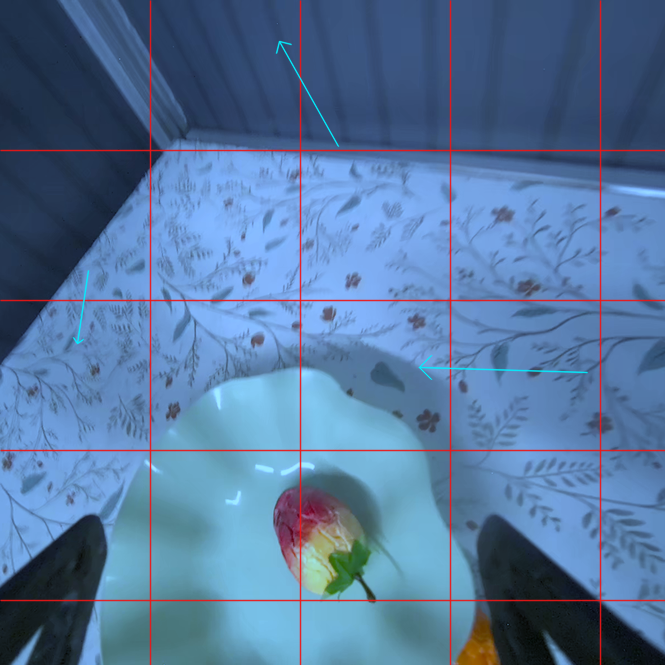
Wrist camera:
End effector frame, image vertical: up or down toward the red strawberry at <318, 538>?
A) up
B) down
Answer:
B)
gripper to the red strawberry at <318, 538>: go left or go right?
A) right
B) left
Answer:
A)
